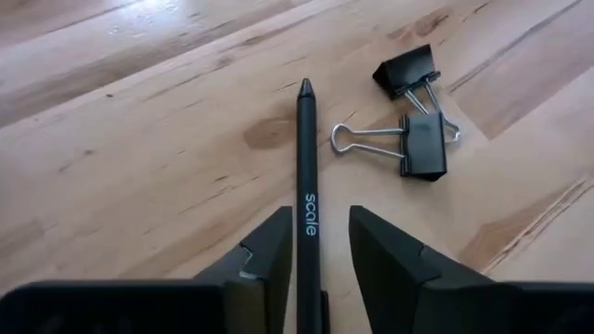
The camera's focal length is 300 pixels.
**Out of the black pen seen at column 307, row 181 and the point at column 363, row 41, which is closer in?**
The black pen seen at column 307, row 181 is the nearer one.

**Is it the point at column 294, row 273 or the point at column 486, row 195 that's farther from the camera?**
My answer is the point at column 486, row 195.

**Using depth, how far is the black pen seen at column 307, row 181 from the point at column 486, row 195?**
Roughly 9.9cm.

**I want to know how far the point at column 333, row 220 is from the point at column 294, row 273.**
It's about 3.1cm.

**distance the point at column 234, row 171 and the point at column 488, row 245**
13.3cm

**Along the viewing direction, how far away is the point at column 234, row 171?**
The camera is 14.6cm from the point at column 234, row 171.

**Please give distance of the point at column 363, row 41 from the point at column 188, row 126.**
That's roughly 11.7cm.

